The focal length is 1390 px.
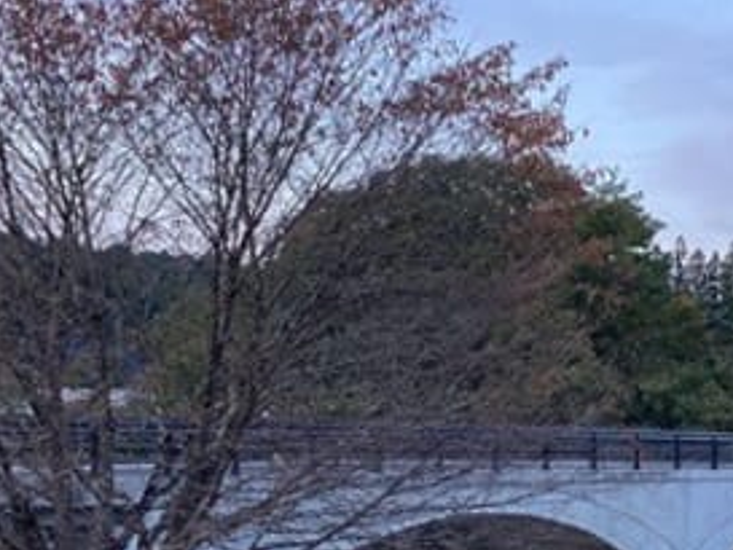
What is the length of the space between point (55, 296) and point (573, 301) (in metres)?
24.1

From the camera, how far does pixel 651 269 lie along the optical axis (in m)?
39.0

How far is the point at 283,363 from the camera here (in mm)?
10853

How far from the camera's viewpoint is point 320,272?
10.9 metres

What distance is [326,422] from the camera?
1142 centimetres

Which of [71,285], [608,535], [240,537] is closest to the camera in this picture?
[71,285]

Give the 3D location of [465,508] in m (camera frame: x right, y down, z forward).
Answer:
(0.90, 2.12, 12.51)

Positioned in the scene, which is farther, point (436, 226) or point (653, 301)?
point (653, 301)

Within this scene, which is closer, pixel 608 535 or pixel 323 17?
pixel 323 17

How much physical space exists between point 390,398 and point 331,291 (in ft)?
3.62

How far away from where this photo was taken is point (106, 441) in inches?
433

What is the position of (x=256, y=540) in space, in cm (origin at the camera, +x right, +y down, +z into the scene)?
(-90, 217, 1131)

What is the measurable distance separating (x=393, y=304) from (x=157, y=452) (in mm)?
2396

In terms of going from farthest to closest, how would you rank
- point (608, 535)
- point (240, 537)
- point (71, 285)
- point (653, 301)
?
1. point (653, 301)
2. point (608, 535)
3. point (240, 537)
4. point (71, 285)

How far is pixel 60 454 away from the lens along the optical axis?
1058 centimetres

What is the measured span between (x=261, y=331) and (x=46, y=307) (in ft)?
5.32

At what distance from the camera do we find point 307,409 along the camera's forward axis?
11678 mm

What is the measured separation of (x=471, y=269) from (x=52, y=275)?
3321mm

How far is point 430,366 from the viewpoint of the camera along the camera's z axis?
37.8 ft

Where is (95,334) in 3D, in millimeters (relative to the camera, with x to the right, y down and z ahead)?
(-2107, 464, 10913)

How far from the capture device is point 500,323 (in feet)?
38.8

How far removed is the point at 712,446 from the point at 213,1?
2049cm

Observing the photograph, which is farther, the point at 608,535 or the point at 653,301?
the point at 653,301
